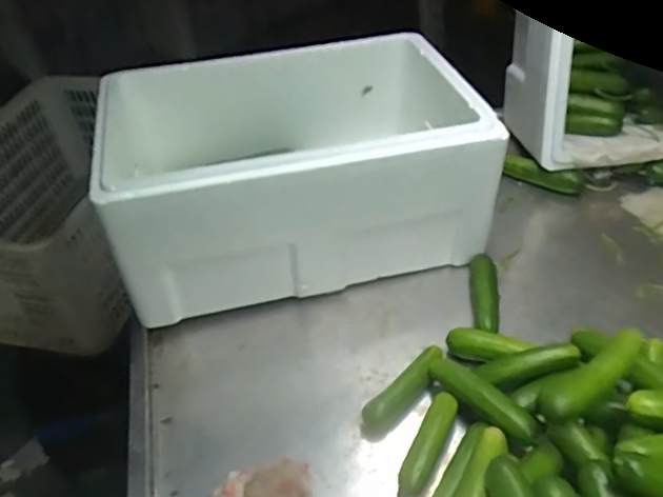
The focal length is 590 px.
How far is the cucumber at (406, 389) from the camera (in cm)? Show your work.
Opposite edges: (364, 429), (442, 355)
Real size ~ 11.5 cm
Size in the image = sqrt((442 - 364)**2 + (429 - 355)**2) = 108 px
Depth = focal length * real size / size in the image = 590 * 11.5 / 108 = 62.8 cm
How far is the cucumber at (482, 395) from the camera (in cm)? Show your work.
Opposite edges: (432, 363), (535, 435)
Real size ~ 12.8 cm
Size in the image = sqrt((535 - 432)**2 + (435 - 363)**2) = 126 px
Depth = focal length * real size / size in the image = 590 * 12.8 / 126 = 59.9 cm
